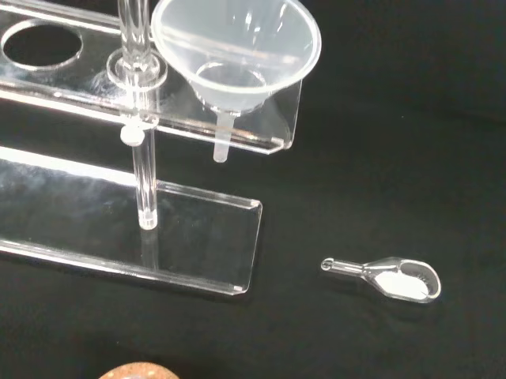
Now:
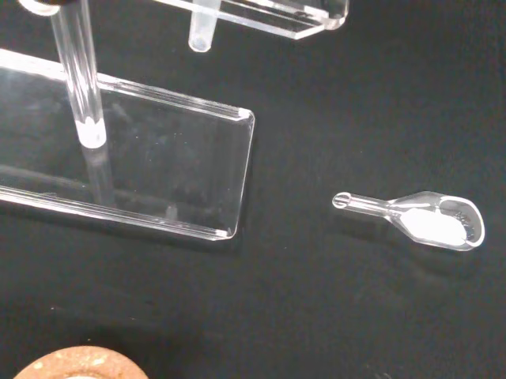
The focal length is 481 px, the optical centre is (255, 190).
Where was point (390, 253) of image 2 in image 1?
[368, 304]
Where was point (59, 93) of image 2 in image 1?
[127, 193]
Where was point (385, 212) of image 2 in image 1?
[361, 273]
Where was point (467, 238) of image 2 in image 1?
[428, 293]
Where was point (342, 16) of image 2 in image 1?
[290, 141]
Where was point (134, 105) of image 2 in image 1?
[176, 200]
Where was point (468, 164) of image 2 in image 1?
[429, 237]
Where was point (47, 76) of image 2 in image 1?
[118, 182]
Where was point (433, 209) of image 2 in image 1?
[396, 270]
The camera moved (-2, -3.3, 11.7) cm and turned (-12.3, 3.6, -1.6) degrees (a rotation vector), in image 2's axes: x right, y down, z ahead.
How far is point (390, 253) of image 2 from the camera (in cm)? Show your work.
Same point in image 1: (368, 304)
Lens distortion: small
With the camera's turn undone = (368, 304) rotated by (12.3, -3.6, 1.6) degrees = (332, 200)
Parallax in x = 332 - 390 = -58 px
Pixels from centre = 332 - 255 = 77 px
Depth = (focal length × move right - pixels from centre × move ahead) / parallax = (481 × (-2) - 77 × 11.7) / (-58) = (-962 - 900.9) / (-58) = -1862.9 / (-58) = 32.1 cm
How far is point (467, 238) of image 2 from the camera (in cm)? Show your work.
Same point in image 1: (428, 293)
Lens distortion: small
With the camera's turn undone = (428, 293) rotated by (12.3, -3.6, 1.6) degrees = (390, 191)
Parallax in x = 390 - 467 = -77 px
Pixels from centre = 390 - 255 = 135 px
Depth = (focal length × move right - pixels from centre × move ahead) / parallax = (481 × (-2) - 135 × 11.7) / (-77) = (-962 - 1579.5) / (-77) = -2541.5 / (-77) = 33.0 cm
